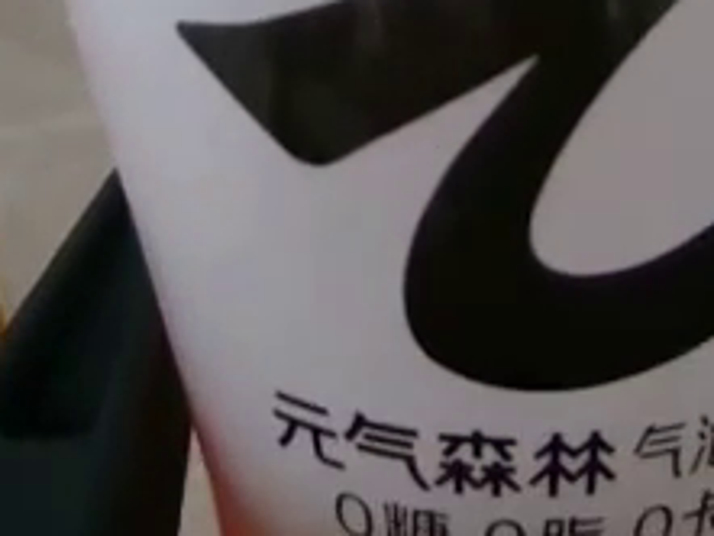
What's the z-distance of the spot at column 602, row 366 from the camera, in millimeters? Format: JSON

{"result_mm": 70}

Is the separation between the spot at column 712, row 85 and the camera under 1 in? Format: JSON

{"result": false}

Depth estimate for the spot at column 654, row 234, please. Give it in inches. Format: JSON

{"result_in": 2.5}

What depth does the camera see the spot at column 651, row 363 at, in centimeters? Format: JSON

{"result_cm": 7.0}

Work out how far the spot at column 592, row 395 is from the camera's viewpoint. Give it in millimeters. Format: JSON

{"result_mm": 72}

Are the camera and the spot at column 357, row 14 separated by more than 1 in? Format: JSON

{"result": true}

